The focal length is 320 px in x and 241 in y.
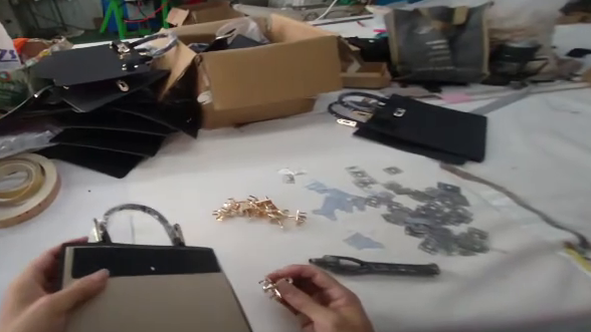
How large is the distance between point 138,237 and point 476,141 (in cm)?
74.9

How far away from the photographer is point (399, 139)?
820mm

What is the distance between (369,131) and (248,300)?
1.806ft

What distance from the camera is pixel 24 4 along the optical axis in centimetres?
304.1

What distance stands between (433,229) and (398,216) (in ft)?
0.157

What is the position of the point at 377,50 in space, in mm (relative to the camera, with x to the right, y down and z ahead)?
(252, -515, 1195)

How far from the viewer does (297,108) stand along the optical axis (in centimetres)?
83.8

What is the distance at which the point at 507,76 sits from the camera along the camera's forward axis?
1.181 m

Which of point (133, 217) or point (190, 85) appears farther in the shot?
point (190, 85)

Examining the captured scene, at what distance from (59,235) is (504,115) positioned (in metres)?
1.040

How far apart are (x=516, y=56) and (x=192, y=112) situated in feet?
3.013

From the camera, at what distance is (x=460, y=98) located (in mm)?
1060

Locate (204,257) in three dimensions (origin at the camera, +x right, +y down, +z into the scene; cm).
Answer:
(-12.4, 16.9, 44.5)

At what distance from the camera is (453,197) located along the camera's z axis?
2.325 feet

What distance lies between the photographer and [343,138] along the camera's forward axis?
0.800m

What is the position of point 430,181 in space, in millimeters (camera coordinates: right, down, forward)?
(221, 32, 729)

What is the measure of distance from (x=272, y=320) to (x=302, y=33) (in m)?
0.771

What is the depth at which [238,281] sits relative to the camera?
18.04 inches

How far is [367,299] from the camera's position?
48.5 centimetres
